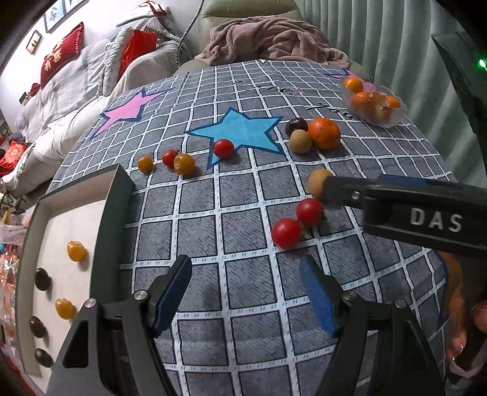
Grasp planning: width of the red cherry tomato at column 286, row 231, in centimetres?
2.2 cm.
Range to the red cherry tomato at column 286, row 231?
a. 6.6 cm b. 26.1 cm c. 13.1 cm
c. 13.1 cm
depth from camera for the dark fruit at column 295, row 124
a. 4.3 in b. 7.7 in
b. 7.7 in
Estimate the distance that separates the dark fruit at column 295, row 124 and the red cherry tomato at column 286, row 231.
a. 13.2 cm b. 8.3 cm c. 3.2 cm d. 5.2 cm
a. 13.2 cm
